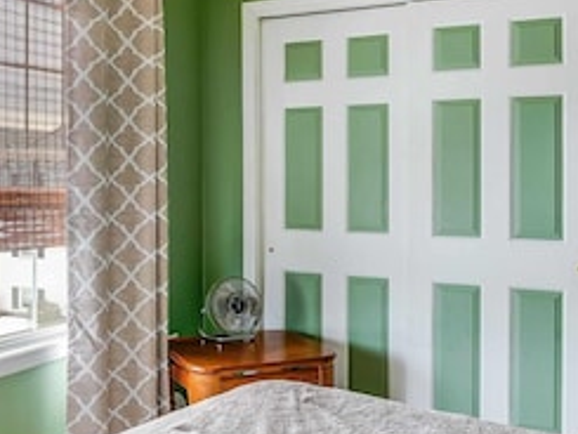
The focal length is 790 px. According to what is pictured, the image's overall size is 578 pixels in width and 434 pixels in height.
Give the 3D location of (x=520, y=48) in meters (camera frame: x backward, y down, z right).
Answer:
(-3.33, -0.70, 0.94)

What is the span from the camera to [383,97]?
3.59 meters

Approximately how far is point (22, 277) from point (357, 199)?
154cm

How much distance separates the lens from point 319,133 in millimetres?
3733

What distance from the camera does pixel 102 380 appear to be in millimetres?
2965

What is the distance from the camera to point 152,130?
3.14m

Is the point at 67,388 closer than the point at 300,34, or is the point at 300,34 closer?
the point at 67,388

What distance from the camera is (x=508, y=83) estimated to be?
11.0 feet

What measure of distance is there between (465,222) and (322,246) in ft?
2.23

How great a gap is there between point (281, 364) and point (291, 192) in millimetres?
912

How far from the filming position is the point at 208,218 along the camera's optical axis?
156 inches

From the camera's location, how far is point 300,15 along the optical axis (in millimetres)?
3720

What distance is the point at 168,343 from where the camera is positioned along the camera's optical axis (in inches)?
139

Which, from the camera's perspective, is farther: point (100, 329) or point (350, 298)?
point (350, 298)

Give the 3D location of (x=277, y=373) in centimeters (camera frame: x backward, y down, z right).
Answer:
(-328, 64, -6)

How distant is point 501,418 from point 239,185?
156 centimetres

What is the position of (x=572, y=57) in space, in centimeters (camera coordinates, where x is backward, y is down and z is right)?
(-324, -64, 112)

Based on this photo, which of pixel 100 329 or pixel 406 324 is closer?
pixel 100 329

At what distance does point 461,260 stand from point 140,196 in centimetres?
140

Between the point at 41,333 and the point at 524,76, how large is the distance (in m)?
2.19

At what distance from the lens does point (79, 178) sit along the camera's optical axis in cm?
294
